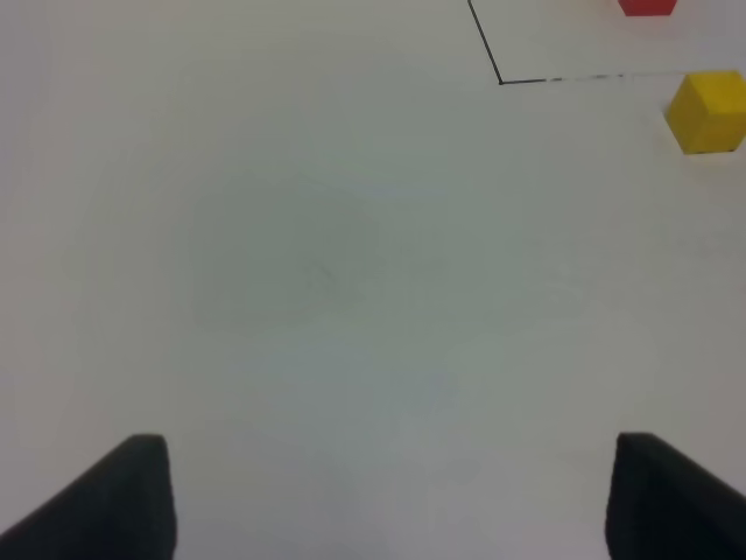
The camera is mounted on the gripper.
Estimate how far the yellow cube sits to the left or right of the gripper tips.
Close to 0.212 m right.
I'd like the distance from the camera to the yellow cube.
About 0.466 m from the camera.
